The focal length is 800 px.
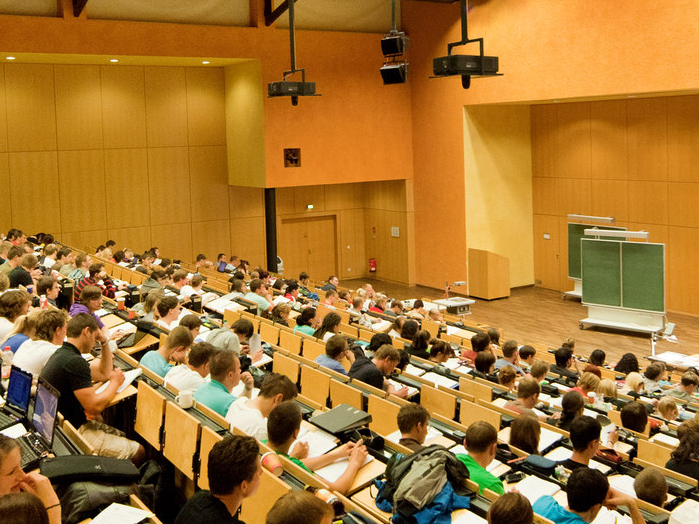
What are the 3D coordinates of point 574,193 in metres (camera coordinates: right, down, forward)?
(4.67, -1.44, 16.26)

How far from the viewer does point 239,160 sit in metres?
17.2

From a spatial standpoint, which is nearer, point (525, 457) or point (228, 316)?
point (525, 457)

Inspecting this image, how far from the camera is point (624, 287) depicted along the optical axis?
541 inches

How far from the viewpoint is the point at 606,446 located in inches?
230

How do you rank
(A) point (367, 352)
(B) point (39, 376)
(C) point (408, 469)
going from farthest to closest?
(A) point (367, 352) > (B) point (39, 376) > (C) point (408, 469)

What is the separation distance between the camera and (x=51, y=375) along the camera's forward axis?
4.70 metres

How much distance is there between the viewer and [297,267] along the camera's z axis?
61.7ft

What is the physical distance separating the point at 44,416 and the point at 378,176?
13.7 m

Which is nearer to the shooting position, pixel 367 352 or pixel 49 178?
pixel 367 352

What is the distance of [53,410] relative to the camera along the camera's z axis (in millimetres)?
4321

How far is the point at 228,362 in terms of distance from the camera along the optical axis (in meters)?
5.15

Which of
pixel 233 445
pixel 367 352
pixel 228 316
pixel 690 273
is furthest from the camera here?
pixel 690 273

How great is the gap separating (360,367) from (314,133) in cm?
1049

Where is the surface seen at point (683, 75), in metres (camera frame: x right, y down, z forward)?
(5.15, -2.88, 11.91)

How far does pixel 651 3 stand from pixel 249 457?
37.9 ft

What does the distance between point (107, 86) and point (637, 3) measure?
10.3 metres

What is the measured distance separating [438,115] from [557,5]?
3866 mm

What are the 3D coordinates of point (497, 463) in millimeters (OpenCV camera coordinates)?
(976, 1296, 5290)

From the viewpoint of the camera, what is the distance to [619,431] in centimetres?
638

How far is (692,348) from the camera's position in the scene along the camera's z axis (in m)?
12.6

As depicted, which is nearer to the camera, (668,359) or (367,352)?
(367,352)

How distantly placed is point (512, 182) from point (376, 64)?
3966 mm
